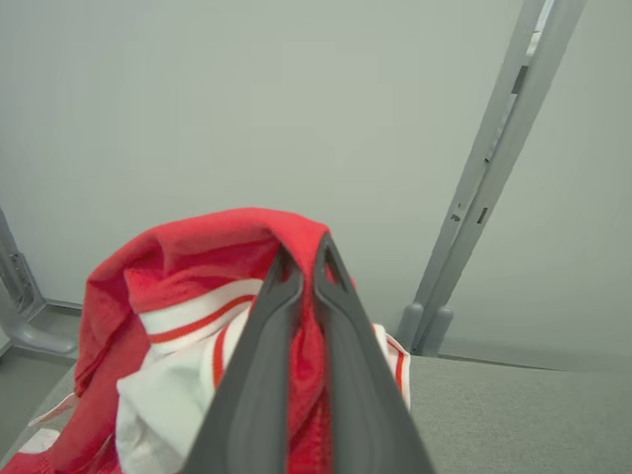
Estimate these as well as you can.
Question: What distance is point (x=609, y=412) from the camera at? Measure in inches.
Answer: 17.9 in.

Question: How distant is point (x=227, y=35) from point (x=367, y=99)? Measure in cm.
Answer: 23.9 cm.

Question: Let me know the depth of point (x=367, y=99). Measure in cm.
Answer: 51.7 cm.

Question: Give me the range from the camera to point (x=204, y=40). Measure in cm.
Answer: 47.3 cm.

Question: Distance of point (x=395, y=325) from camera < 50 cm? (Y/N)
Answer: N.

